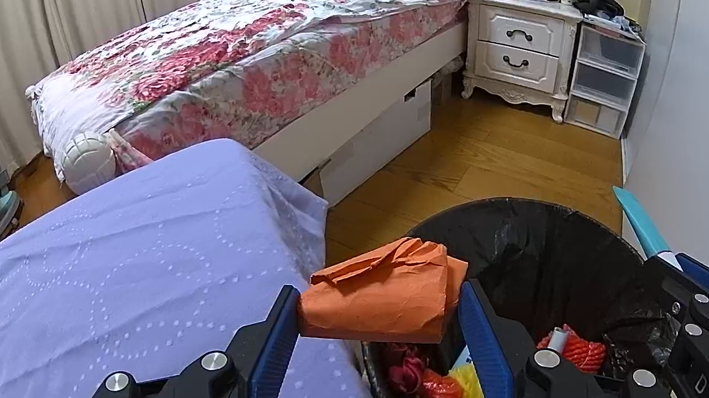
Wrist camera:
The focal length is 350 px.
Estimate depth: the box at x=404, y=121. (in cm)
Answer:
The camera is 133.2 cm from the box at x=404, y=121.
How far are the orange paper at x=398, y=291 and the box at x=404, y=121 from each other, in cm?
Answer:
Close to 127.4 cm.
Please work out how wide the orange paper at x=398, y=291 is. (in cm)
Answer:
Just about 3.3 cm.
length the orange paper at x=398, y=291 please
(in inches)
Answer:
Maybe 2.0 in.
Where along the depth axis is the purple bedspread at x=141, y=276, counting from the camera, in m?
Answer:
Estimated at 0.197 m.
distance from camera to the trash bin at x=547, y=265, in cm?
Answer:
Roughly 33.8 cm from the viewpoint.
